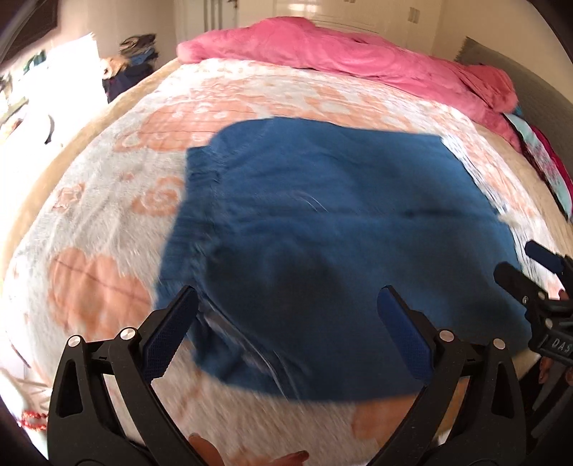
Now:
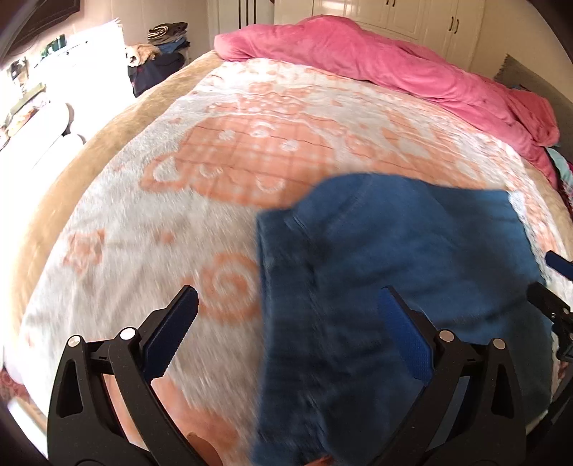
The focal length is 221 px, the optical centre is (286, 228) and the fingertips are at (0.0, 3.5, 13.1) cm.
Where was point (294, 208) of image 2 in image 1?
[210, 143]
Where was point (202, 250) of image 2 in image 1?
[149, 179]
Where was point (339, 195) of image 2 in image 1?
[244, 132]
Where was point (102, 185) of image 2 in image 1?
[84, 156]
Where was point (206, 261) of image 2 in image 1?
[151, 184]
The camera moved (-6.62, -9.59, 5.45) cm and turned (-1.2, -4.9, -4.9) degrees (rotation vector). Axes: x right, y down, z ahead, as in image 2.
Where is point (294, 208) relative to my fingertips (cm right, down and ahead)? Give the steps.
In image 1: (210, 143)
Lens distortion: too large to triangulate
Estimated depth ≈ 19.2 cm
Right of the camera = (x − centre x) × depth ÷ focal length = (294 − 286) × 19.2 ÷ 221 = 0.7 cm
Down from the camera = (y − centre y) × depth ÷ focal length = (208 − 228) × 19.2 ÷ 221 = -1.7 cm
Offset = (right, down, depth) − fingertips = (0.7, -1.7, 19.2) − (0.0, 3.5, 13.1) = (0.7, -5.2, 6.1) cm
Between the fingers? no
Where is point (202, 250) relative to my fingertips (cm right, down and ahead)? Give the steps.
In image 1: (149, 179)
Lens distortion: too large to triangulate
Estimated depth ≈ 18.0 cm
Right of the camera ≈ -7.2 cm
Down from the camera ≈ 2.0 cm
Offset = (right, down, depth) − fingertips = (-7.2, 2.0, 18.0) − (0.0, 3.5, 13.1) = (-7.2, -1.5, 4.9) cm
Between the fingers? no
